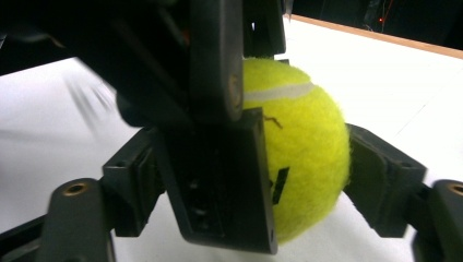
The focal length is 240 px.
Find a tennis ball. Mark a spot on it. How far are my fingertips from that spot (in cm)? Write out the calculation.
Where the fingertips would meet: pixel (249, 144), depth: about 11.2 cm
Tennis ball: pixel (304, 124), depth: about 5.3 cm
Forward = object depth - fingertip depth = 5.3 - 11.2 = -5.9 cm
Right of the fingertips: about 0.7 cm
Down from the fingertips: about -0.8 cm
Straight-line distance = sqrt(forward^2 + right^2 + down^2) = sqrt((-5.9)^2 + 0.7^2 + (-0.8)^2) = 6.0 cm
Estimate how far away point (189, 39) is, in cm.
3.9
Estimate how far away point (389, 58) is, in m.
0.317
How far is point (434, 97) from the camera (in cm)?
24.0
